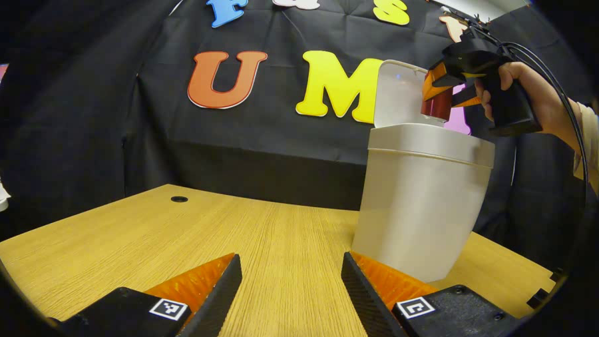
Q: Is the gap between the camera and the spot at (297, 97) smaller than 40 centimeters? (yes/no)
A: No
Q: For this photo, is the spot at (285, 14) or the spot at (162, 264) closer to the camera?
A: The spot at (162, 264)
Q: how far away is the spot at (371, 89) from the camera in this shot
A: 69.1 centimeters
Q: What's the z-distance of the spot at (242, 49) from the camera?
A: 66.6 centimeters
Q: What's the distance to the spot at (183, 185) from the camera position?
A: 66.3 centimeters
